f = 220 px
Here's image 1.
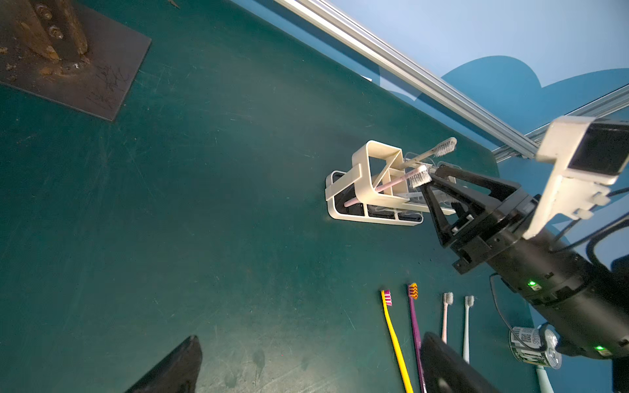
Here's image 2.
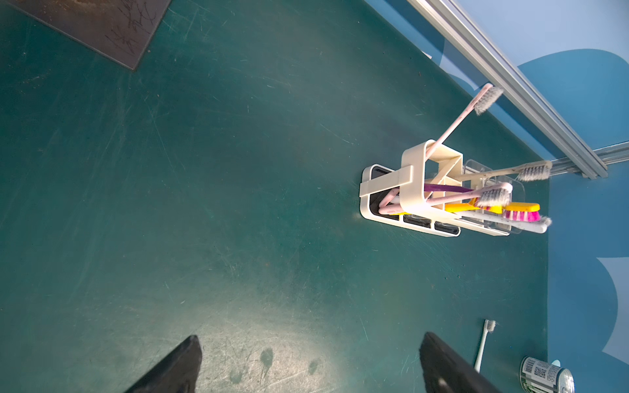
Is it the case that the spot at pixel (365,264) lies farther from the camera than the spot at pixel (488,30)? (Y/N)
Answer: N.
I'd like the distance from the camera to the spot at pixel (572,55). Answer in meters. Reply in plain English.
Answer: Relative to the camera, the spot at pixel (572,55) sits at a depth of 0.405 metres.
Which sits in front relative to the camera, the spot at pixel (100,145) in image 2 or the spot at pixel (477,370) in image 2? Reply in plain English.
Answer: From the camera's viewpoint, the closer of the spot at pixel (100,145) in image 2 and the spot at pixel (477,370) in image 2 is the spot at pixel (100,145) in image 2.
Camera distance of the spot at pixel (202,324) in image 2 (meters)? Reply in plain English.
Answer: Relative to the camera, the spot at pixel (202,324) in image 2 sits at a depth of 0.241 metres.
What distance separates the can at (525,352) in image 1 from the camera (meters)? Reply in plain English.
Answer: In camera coordinates, the can at (525,352) in image 1 has a depth of 0.492 metres.
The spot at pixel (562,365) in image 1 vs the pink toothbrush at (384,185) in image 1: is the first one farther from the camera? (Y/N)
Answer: Y.
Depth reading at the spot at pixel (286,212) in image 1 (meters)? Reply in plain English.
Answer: The camera is separated from the spot at pixel (286,212) in image 1 by 0.348 metres.
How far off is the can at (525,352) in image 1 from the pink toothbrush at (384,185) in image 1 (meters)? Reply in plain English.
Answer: The can at (525,352) in image 1 lies at a distance from the pink toothbrush at (384,185) in image 1 of about 0.549 metres.
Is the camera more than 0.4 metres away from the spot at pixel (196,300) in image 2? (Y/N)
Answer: N.
